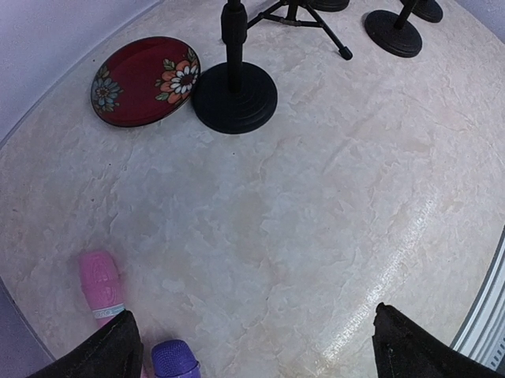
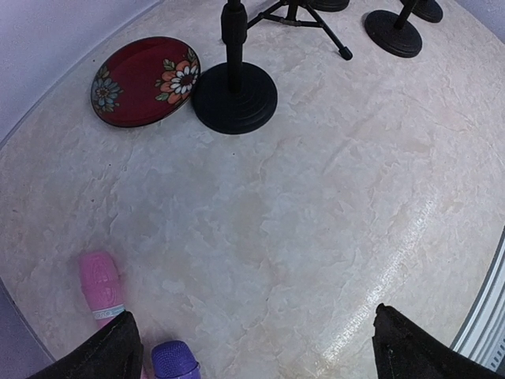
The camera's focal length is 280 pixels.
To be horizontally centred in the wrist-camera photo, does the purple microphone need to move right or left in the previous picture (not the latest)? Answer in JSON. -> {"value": "right"}
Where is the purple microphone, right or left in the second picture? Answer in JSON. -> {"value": "left"}
